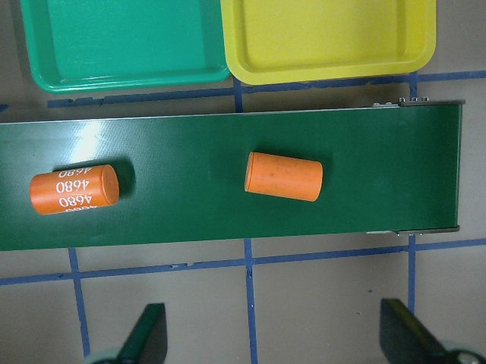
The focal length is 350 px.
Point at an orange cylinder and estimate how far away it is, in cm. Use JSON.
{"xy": [88, 187], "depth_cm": 38.4}
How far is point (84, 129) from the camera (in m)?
0.403
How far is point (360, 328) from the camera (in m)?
0.533
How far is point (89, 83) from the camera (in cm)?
43.8
